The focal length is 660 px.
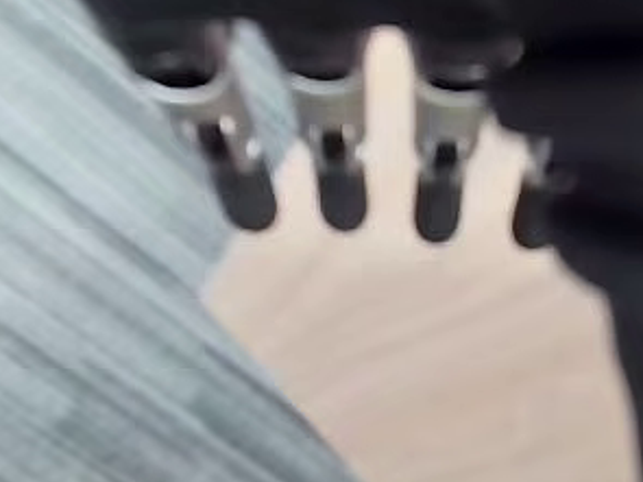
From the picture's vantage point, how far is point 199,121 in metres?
0.126

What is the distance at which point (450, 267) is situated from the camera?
36.6 cm

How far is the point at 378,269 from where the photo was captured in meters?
0.415

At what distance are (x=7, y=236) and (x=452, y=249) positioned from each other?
470 millimetres

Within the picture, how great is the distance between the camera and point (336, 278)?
1.488ft

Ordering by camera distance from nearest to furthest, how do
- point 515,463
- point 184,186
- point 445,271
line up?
point 445,271 < point 515,463 < point 184,186

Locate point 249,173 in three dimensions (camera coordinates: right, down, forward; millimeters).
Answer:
(-15, -14, 149)

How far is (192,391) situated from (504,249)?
419 mm

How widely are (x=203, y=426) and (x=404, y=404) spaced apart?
24.7 centimetres

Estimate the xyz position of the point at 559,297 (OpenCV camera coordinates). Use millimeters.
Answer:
(118, 27, 317)

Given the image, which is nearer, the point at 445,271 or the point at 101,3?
the point at 101,3

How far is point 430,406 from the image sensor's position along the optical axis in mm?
453

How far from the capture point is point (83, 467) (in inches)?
23.21

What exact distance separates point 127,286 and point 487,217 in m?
0.452

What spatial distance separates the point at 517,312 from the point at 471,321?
3.7cm

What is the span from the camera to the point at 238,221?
0.165 meters

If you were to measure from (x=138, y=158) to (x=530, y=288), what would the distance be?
0.535m

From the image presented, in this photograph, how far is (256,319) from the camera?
22.57 inches

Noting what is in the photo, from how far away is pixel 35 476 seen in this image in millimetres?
574

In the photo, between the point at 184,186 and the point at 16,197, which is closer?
the point at 16,197

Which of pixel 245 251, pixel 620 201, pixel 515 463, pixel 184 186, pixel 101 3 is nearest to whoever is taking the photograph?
pixel 620 201

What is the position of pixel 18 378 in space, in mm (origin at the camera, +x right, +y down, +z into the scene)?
(-258, 121, 609)

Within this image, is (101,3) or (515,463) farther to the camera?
(515,463)
